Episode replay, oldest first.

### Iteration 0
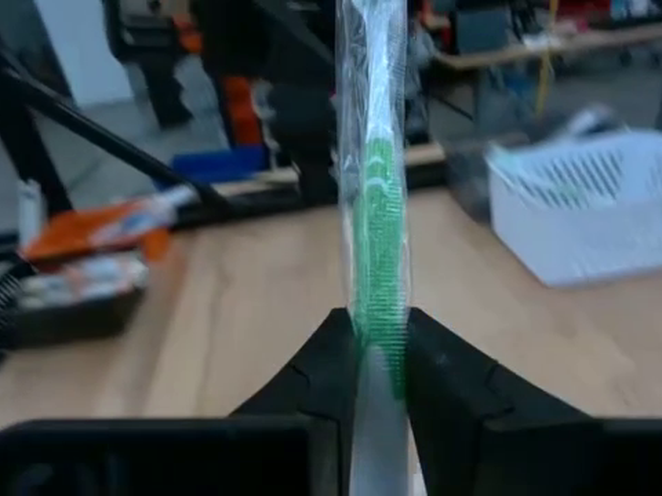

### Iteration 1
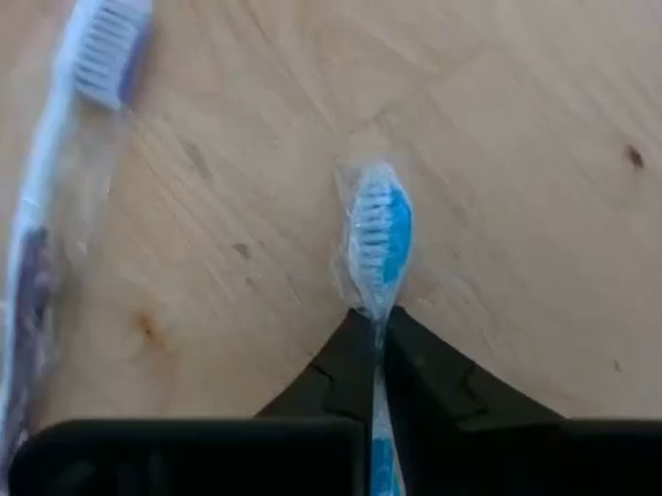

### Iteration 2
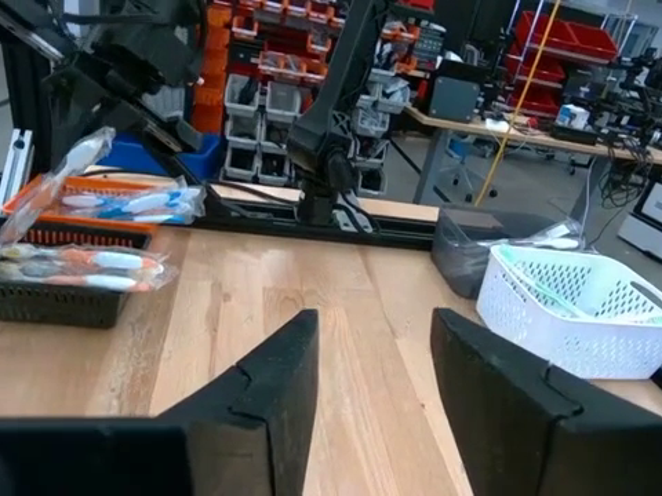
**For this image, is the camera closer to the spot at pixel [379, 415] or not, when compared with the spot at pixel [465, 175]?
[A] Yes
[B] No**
A

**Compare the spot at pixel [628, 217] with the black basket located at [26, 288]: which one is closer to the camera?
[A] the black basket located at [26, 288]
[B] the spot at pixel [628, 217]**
A

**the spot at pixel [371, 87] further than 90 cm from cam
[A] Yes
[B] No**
A

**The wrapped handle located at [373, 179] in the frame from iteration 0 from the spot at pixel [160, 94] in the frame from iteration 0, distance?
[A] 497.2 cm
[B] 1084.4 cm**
A

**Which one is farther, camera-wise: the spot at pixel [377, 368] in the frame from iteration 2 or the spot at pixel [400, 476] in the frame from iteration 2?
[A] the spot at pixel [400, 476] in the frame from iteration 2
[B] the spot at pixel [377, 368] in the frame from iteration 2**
B

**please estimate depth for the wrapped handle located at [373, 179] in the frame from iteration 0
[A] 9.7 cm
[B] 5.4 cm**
A

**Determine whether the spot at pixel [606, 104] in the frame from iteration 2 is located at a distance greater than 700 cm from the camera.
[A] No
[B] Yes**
A

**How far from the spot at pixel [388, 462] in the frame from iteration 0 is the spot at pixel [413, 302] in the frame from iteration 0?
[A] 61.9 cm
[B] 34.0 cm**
B

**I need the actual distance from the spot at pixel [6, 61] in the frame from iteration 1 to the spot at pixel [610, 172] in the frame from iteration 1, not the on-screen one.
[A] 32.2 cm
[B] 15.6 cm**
B

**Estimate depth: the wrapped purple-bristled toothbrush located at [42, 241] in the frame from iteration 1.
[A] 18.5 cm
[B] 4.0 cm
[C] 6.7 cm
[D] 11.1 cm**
D

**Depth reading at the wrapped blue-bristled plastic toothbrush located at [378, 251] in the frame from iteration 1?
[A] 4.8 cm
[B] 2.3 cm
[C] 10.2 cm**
C

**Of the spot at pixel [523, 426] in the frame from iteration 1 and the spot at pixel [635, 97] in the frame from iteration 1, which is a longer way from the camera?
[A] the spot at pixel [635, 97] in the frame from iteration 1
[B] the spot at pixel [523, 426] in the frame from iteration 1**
A

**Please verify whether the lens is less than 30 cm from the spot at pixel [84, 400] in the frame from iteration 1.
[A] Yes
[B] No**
A

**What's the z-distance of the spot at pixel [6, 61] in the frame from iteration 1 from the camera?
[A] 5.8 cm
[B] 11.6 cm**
B

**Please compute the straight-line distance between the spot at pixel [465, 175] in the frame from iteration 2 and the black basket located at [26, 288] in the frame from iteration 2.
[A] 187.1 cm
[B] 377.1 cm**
B

